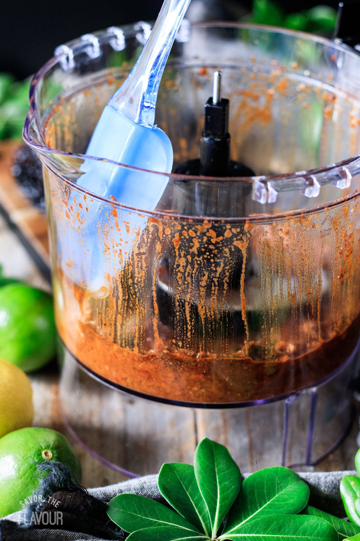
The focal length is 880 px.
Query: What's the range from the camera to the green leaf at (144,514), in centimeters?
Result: roughly 43.3 cm
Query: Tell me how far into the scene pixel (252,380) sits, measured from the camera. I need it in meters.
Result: roughly 0.457 m
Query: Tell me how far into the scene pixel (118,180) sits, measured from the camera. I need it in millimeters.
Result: roughly 431 mm
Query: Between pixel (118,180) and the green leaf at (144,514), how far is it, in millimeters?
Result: roughly 164 mm
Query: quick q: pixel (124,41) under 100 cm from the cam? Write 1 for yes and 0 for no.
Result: 1
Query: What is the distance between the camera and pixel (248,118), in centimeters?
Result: roughly 56.3 cm
